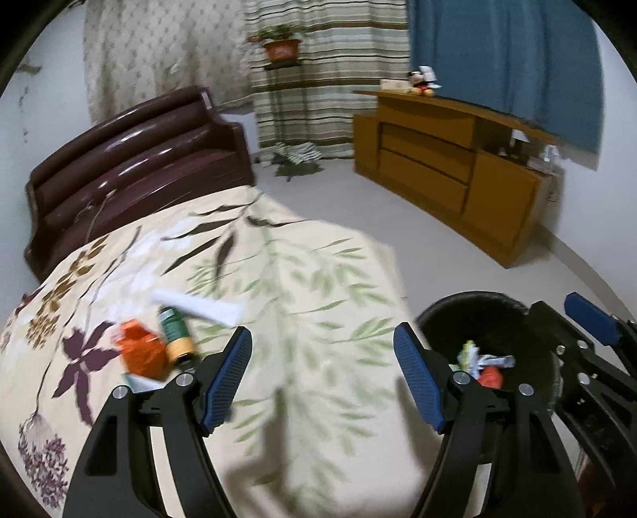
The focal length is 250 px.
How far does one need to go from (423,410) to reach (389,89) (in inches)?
64.95

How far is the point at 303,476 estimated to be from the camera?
0.101 m

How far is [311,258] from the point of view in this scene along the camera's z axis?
23.3 cm

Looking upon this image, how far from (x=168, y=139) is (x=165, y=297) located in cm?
209.6

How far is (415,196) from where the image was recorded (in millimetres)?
1376

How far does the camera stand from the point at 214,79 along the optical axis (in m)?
1.551

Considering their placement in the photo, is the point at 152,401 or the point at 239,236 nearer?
the point at 152,401

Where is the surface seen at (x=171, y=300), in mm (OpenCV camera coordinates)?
(-135, 29, 188)

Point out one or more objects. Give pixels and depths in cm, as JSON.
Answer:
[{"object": "orange wrapper", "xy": [143, 353], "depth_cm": 13.3}, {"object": "white strip", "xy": [199, 307], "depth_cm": 18.7}, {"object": "green-and-yellow bottle", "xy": [177, 337], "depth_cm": 15.3}, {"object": "floral bedspread", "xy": [303, 287], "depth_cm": 20.7}]

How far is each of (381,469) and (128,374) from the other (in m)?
0.187

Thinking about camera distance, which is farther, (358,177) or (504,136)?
(358,177)

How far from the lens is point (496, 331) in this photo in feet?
1.031

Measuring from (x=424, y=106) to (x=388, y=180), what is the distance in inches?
24.41

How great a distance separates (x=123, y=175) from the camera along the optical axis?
4.261ft

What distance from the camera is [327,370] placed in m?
0.151

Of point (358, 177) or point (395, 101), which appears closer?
point (395, 101)

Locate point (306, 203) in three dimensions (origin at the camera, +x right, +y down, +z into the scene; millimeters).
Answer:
(-103, -415, 1540)

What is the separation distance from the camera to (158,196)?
126.5 centimetres
